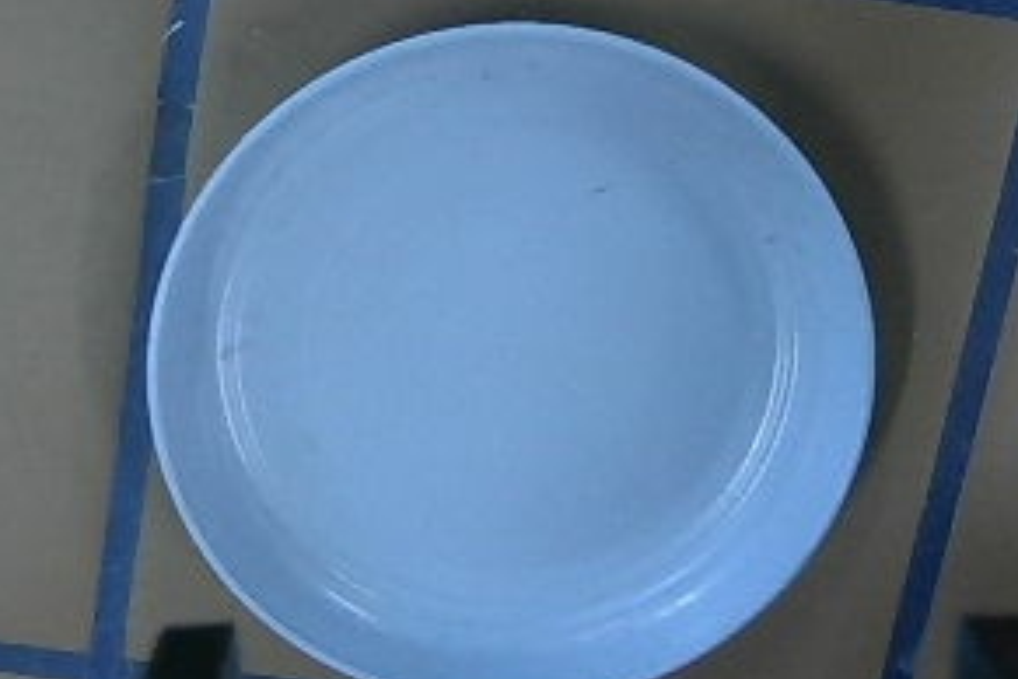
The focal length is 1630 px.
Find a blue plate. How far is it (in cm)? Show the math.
Position in the image: (509, 355)
Edge pixels: (152, 365), (872, 365)
Apparent size = 872 − 152 = 720 px
True size ≈ 19.7 cm
Distance from the camera = focal length × true size ÷ apparent size = 1630 × 19.7 ÷ 720 = 44.6 cm
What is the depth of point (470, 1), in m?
0.444
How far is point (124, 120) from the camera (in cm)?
45.0
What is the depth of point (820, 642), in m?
0.488
